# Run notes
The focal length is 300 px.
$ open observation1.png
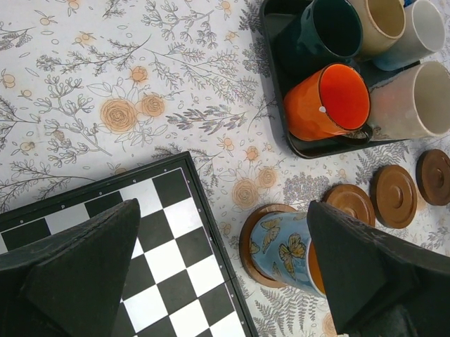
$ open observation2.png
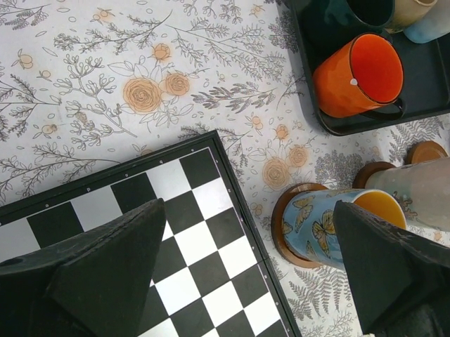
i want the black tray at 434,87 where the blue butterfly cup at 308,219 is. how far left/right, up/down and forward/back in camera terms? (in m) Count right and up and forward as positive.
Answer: -0.264, -0.200, -0.217
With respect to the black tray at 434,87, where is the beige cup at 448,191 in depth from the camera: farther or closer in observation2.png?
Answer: closer
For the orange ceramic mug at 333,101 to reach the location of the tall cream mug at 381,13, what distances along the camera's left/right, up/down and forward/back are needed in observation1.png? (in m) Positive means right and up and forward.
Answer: 0.086, 0.143, 0.034
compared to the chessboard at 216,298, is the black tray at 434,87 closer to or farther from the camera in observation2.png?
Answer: farther
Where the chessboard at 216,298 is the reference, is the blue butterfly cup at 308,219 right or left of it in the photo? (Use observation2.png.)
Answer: right
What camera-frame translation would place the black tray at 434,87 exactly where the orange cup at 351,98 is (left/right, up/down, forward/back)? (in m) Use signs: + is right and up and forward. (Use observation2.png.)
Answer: -0.202, -0.061, -0.167
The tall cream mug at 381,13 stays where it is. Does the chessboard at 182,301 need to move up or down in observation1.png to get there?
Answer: up
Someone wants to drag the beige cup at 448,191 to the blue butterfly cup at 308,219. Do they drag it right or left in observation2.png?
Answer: left
